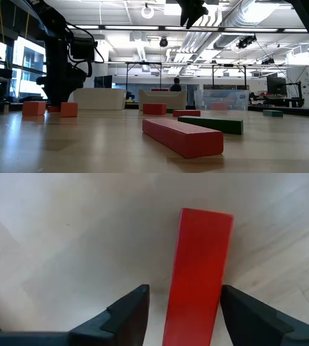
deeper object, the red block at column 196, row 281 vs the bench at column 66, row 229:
The bench.
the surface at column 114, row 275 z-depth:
113 mm.
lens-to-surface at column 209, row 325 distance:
96 mm.
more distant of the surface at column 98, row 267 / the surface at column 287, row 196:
The surface at column 98, row 267.
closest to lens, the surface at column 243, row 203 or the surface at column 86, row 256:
The surface at column 243, row 203.
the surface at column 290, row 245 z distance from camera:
91 mm.
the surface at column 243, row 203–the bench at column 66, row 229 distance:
95 mm.
